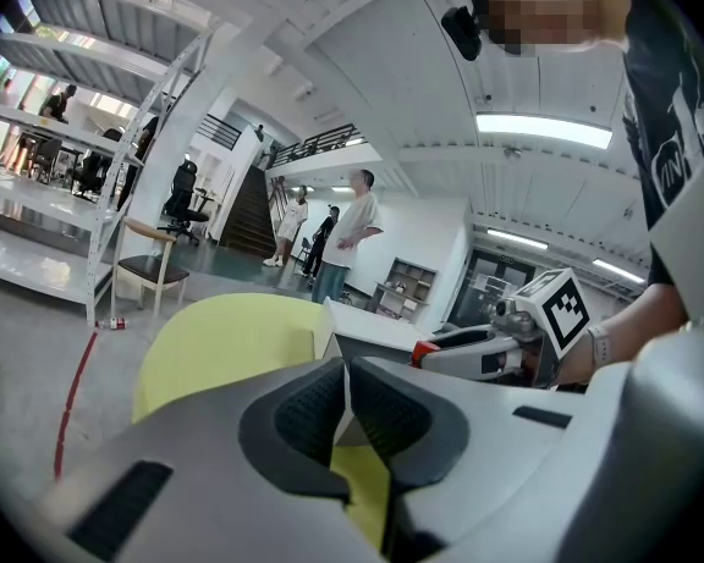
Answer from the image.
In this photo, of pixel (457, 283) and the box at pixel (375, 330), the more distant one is pixel (457, 283).
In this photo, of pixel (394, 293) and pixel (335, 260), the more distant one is pixel (394, 293).
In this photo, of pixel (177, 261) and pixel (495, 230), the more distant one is pixel (495, 230).
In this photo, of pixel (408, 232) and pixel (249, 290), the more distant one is pixel (408, 232).
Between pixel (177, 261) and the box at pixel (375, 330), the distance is 6.4 feet.
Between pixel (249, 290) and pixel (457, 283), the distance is 16.5 feet.
